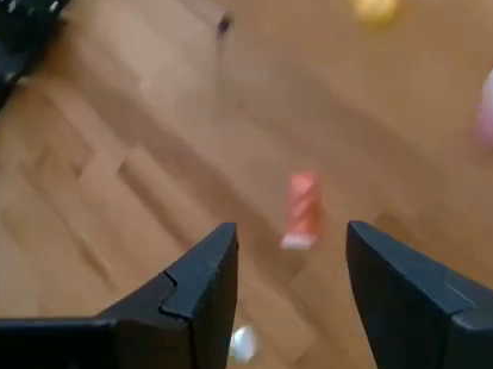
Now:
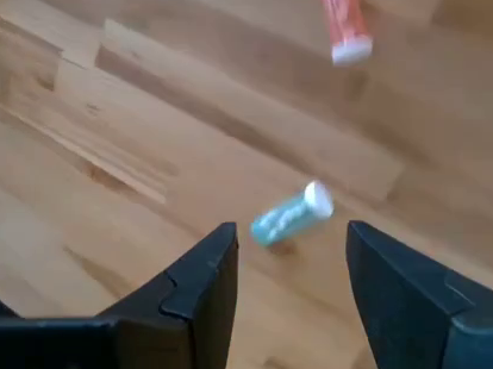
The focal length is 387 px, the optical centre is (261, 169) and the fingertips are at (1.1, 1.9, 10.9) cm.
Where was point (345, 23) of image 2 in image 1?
[298, 219]
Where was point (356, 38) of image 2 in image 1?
[303, 233]
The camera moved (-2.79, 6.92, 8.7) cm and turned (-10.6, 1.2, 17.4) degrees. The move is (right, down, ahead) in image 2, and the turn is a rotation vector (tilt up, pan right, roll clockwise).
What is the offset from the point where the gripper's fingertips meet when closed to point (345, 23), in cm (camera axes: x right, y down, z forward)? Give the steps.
Match in image 1: (298, 219)
Lens distortion: small
Corrected for the turn = (298, 219) rotated by (10.6, -1.2, -17.4) degrees = (292, 136)
Disparity in y = 136 - 23 = 113 px
Pixels from centre = 136 - 169 = -33 px
Depth = (focal length × move down - pixels from centre × move ahead) / disparity = (387 × 6.92 - (-33) × 8.7) / 113 = (2678.04 - (-287.1)) / 113 = 2965.14 / 113 = 26.2 cm
Right of the camera ≈ 5.8 cm
Down from the camera ≈ -10.1 cm
From the fingertips = (right, down, depth) - fingertips = (5.8, -10.1, 26.2) - (1.1, 1.9, 10.9) = (4.7, -12.0, 15.3) cm
Between the fingers? no
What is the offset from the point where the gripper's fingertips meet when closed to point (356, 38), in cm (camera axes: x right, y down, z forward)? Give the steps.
Match in image 1: (303, 233)
Lens distortion: small
Corrected for the turn = (303, 233) rotated by (10.6, -1.2, -17.4) degrees = (301, 148)
Disparity in y = 148 - 38 = 110 px
Pixels from centre = 148 - 169 = -21 px
Depth = (focal length × move down - pixels from centre × move ahead) / disparity = (387 × 6.92 - (-21) × 8.7) / 110 = (2678.04 - (-182.7)) / 110 = 2860.74 / 110 = 26.0 cm
Right of the camera = (x - centre x) × depth / focal length = (356 - 261) × 26.0 / 387 = 6.4 cm
Down from the camera = (y - centre y) × depth / focal length = (38 - 169) × 26.0 / 387 = -8.8 cm
From the fingertips = (right, down, depth) - fingertips = (6.4, -8.8, 26.0) - (1.1, 1.9, 10.9) = (5.3, -10.7, 15.1) cm
Between the fingers? no
